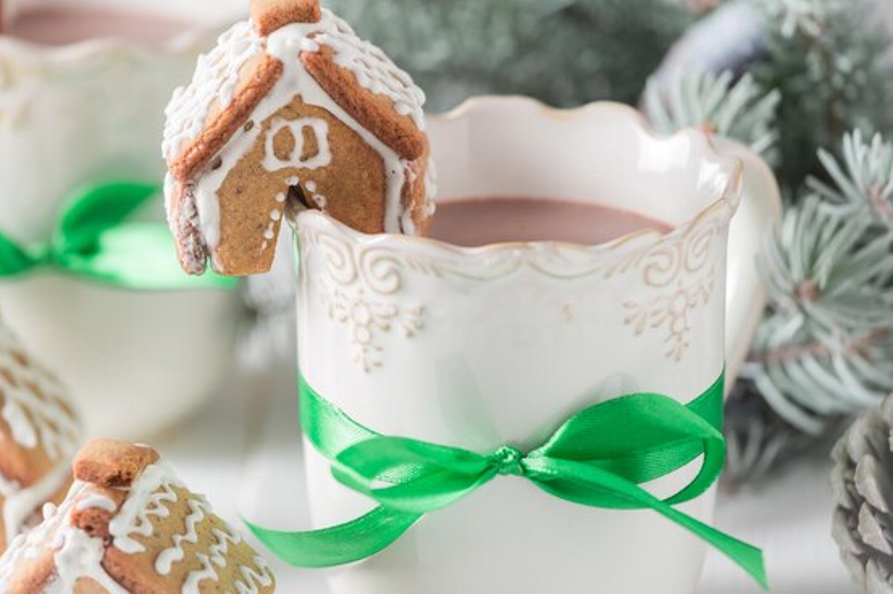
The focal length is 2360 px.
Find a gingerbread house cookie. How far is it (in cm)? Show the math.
Pixel: (293, 138)
Opposite edges: (170, 212), (406, 73)
Span in the image = sqrt((406 - 170)**2 + (212 - 73)**2) = 274 px
Actual span ~ 5.4 cm
Depth = focal length * actual span / span in the image = 2360 * 5.4 / 274 = 46.5 cm
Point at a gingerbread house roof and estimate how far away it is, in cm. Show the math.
Pixel: (289, 71)
Opposite edges: (173, 97), (402, 71)
Span in the image = sqrt((402 - 173)**2 + (97 - 71)**2) = 230 px
Actual span ~ 4.5 cm
Depth = focal length * actual span / span in the image = 2360 * 4.5 / 230 = 46.2 cm
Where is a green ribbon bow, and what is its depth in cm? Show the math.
Pixel: (553, 467)
Opposite edges: (252, 525), (722, 457)
Span in the image = sqrt((722 - 252)**2 + (525 - 457)**2) = 475 px
Actual span ~ 9.5 cm
Depth = focal length * actual span / span in the image = 2360 * 9.5 / 475 = 47.2 cm
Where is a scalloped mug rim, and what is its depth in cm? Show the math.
Pixel: (549, 244)
Opposite edges: (294, 228), (743, 167)
Span in the image = sqrt((743 - 294)**2 + (228 - 167)**2) = 453 px
Actual span ~ 9.0 cm
Depth = focal length * actual span / span in the image = 2360 * 9.0 / 453 = 46.9 cm
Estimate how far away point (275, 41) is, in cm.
45.8
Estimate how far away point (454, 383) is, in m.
0.47
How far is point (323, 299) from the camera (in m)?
0.48
